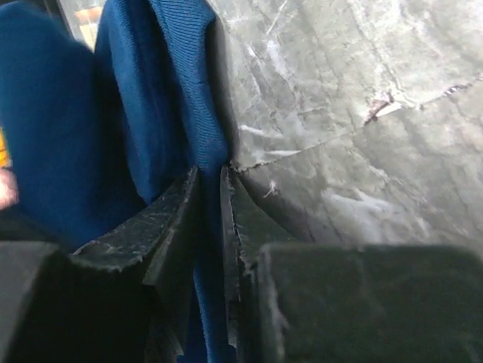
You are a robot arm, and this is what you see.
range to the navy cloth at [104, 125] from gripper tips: 5 centimeters.
